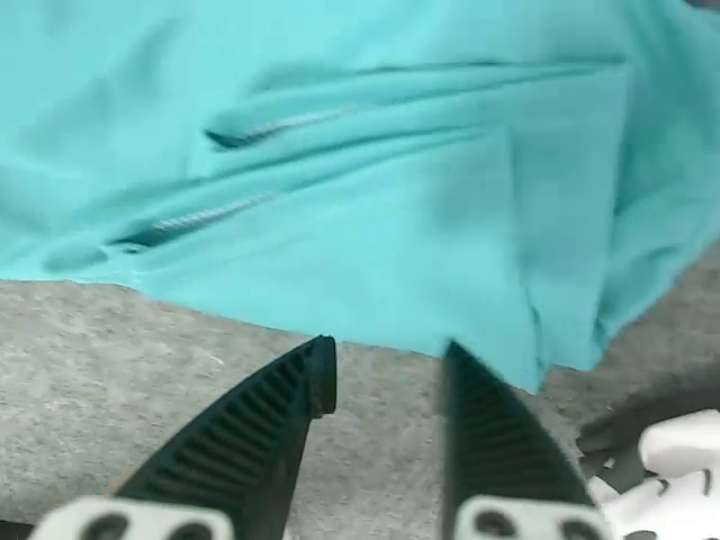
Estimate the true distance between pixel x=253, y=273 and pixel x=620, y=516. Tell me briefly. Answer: The Euclidean distance from pixel x=253, y=273 to pixel x=620, y=516 measures 15.3 centimetres.
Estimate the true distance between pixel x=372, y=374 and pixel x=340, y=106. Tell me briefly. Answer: Pixel x=372, y=374 and pixel x=340, y=106 sit about 10.8 centimetres from each other.
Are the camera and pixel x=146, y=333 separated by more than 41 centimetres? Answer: No.
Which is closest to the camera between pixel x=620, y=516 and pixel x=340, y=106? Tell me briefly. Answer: Looking at pixel x=620, y=516 and pixel x=340, y=106, what sits nearer the lens is pixel x=340, y=106.
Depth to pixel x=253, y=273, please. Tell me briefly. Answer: From where the picture was taken, pixel x=253, y=273 is about 18.0 centimetres away.
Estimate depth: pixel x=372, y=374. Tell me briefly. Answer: Along the camera's viewing axis, pixel x=372, y=374 is 20.7 centimetres out.
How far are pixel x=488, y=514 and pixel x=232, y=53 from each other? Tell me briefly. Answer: The direct distance between pixel x=488, y=514 and pixel x=232, y=53 works out to 13.0 centimetres.
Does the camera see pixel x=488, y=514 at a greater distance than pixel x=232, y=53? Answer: No.
